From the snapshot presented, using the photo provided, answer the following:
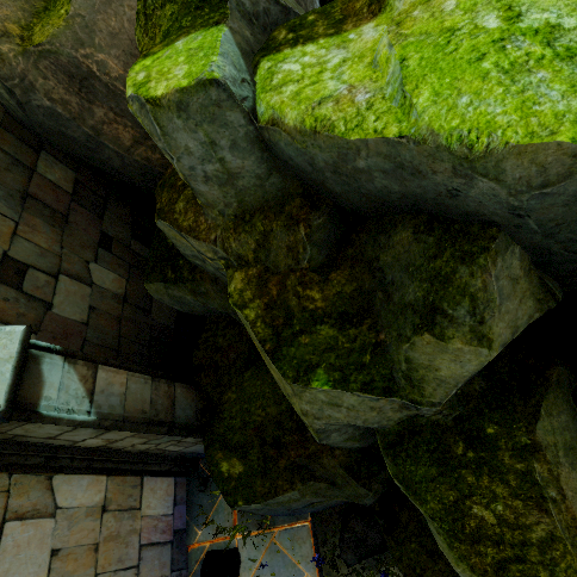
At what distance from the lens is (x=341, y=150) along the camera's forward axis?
2301 millimetres

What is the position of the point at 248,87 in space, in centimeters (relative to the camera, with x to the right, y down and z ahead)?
(-30, -152, 277)

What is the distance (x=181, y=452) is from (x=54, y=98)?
4.84m

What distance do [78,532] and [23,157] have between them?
16.6 ft

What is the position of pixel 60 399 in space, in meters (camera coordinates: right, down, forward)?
(-2.17, 1.04, 3.76)

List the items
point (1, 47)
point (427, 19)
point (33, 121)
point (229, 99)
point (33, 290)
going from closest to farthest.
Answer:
point (427, 19)
point (229, 99)
point (1, 47)
point (33, 121)
point (33, 290)

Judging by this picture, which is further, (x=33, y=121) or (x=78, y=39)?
(x=33, y=121)

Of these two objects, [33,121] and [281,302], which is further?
[33,121]

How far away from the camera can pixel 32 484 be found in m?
4.35

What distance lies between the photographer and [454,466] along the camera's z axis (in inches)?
114

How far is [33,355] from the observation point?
3.71m

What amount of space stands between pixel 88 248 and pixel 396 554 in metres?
5.85

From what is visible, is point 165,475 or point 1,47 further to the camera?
point 165,475

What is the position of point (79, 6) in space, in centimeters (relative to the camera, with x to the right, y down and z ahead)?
(-209, -283, 365)

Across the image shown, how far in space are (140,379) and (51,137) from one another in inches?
127

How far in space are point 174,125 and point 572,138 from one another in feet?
8.21

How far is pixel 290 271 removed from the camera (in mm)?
3337

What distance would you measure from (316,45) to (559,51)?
1.55 m

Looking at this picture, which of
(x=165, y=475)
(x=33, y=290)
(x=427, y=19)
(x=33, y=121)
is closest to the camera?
(x=427, y=19)

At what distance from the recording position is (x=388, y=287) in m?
2.89

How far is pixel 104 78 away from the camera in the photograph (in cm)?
389

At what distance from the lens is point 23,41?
3.69 meters

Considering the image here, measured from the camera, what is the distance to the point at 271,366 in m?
3.61
